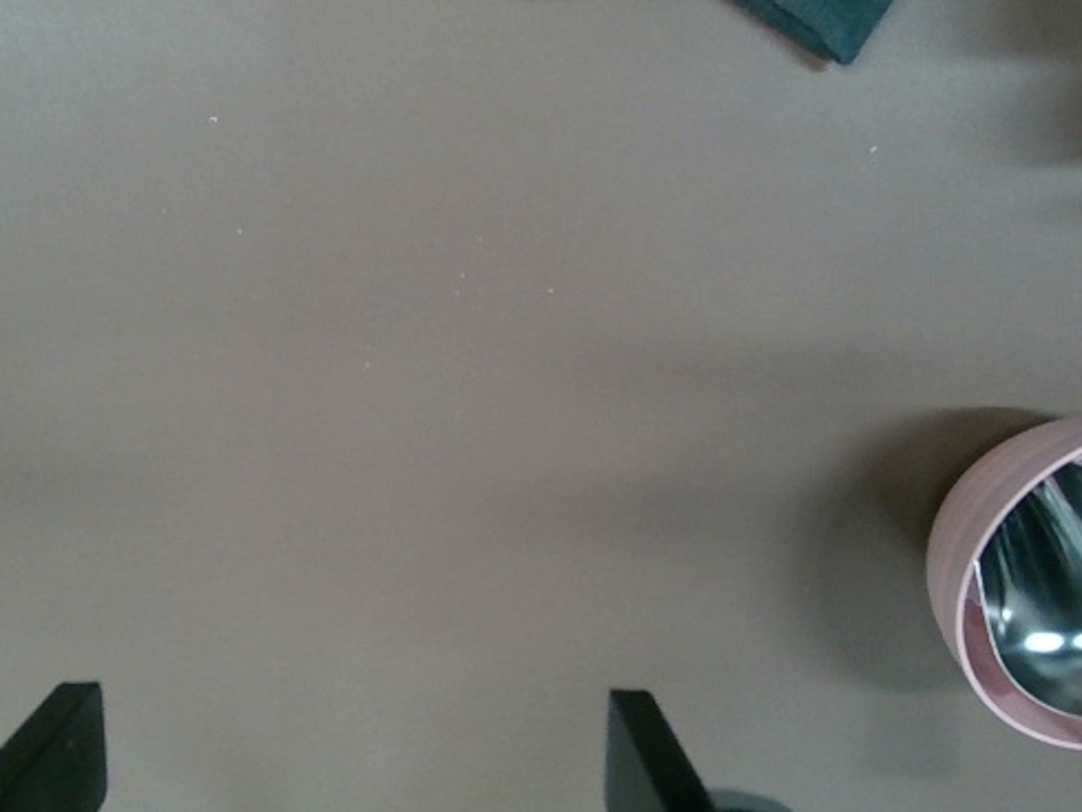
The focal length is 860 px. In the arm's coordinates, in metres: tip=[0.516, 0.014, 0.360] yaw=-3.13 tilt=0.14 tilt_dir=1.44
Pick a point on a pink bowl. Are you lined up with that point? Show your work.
Pink bowl: pixel (1016, 465)
Where the gripper would land: (407, 343)
Error right in the image ≈ 0.326 m
Error up in the image ≈ -0.054 m
Image right, in the arm's axes = (cos(yaw), sin(yaw)) = (cos(-3.13), sin(-3.13)) = (-1.000, -0.012)
Image up, in the arm's axes = (-sin(yaw), cos(yaw)) = (0.012, -1.000)
Move = error right × image right + error up × image up = 0.326 × (-1.000, -0.012) + (-0.054) × (0.012, -1.000) = (-0.327, 0.050) m
Goal = tip + move = (0.516, 0.014) + (-0.327, 0.050) = (0.189, 0.064) m
Length of the move = √((-0.327)² + 0.050²) = 0.331 m
Lined up (within 0.02 m)? 0.331 ≥ 0.02, so no
